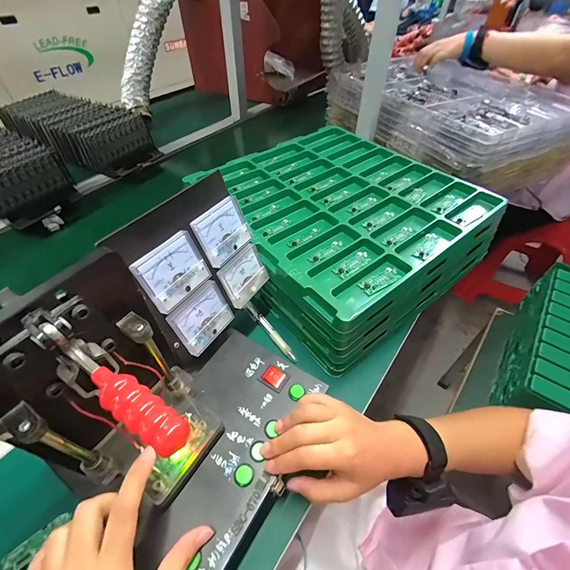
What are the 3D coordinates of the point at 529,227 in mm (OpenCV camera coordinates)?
(849, -198, 1060)

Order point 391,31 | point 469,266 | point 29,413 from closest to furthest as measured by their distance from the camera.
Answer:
1. point 29,413
2. point 469,266
3. point 391,31

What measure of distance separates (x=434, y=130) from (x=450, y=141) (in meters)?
0.047

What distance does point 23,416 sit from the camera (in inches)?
7.57

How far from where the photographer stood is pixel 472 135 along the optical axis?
60.1cm

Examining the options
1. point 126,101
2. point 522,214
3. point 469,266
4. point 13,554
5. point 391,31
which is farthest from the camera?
point 522,214

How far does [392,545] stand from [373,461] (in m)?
0.187

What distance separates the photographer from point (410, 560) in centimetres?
36.1

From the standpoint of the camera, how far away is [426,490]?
31.1 cm

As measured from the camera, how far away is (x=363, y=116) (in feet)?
2.611

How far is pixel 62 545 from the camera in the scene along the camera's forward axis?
8.21 inches

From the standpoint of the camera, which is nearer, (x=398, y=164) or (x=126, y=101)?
(x=398, y=164)

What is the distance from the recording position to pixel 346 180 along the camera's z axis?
21.30 inches

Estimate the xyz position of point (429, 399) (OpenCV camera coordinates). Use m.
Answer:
(0.612, 0.484, 1.295)

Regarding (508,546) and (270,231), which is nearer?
(508,546)

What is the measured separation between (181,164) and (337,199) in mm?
941

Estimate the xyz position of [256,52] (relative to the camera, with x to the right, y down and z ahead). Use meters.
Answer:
(-0.095, -0.765, 1.007)

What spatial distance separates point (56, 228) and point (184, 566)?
0.639 meters

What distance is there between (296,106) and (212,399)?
1.263 metres

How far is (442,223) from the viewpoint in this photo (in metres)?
0.448

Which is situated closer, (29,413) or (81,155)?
(29,413)

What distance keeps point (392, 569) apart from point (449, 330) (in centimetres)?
117.7

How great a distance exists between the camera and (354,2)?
3.727 feet
